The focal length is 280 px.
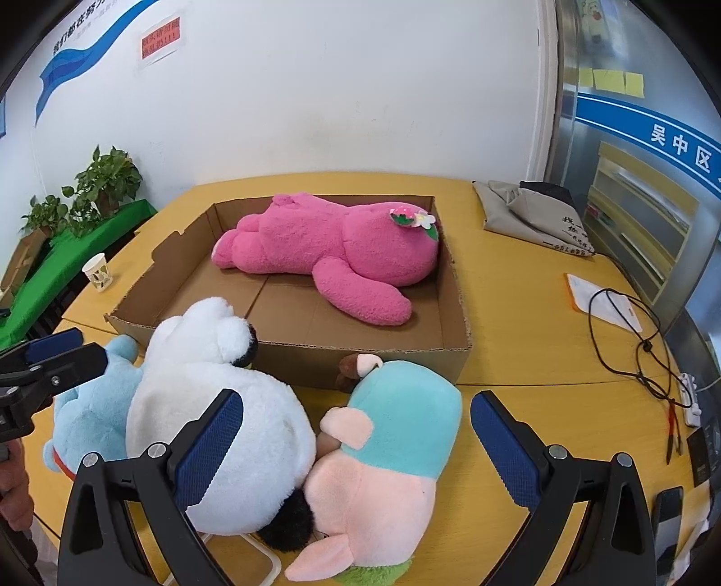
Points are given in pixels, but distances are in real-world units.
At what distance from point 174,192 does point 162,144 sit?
223mm

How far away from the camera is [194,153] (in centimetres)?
77.7

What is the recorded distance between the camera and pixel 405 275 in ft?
1.170

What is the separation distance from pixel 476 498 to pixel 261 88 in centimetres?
105.2

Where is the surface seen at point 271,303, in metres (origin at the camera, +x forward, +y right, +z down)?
(0.391, -0.127, -0.009)

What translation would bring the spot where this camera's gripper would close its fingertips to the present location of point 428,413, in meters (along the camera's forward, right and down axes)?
(0.052, 0.048, 0.036)

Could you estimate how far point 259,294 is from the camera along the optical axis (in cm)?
40.6

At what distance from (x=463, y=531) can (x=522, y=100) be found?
3.365 ft

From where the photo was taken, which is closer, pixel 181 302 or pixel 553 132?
pixel 181 302

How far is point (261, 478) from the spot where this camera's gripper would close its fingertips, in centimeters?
8.5

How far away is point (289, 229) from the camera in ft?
1.172

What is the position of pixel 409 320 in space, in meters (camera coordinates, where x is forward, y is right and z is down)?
(0.356, 0.067, 0.015)

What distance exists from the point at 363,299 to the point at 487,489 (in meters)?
0.257

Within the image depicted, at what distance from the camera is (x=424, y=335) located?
337 mm

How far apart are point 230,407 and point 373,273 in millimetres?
281

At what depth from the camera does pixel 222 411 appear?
0.088 metres

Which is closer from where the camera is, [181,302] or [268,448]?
[268,448]

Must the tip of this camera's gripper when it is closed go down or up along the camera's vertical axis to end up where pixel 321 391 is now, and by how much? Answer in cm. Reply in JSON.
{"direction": "down", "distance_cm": 5.0}

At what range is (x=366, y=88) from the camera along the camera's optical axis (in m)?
0.629

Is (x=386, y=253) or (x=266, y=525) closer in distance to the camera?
(x=266, y=525)

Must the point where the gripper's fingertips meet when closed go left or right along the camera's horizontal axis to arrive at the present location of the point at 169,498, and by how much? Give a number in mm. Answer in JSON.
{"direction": "left", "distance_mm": 48}

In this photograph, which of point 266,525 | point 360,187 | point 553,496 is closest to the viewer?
point 553,496

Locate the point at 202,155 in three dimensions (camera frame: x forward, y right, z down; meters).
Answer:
(0.786, -0.570, -0.562)

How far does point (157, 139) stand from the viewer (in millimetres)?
714

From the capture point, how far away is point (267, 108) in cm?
68.0

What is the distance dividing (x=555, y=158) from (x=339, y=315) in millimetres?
807

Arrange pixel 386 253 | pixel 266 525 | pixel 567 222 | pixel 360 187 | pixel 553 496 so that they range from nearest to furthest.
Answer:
pixel 553 496 → pixel 266 525 → pixel 386 253 → pixel 567 222 → pixel 360 187
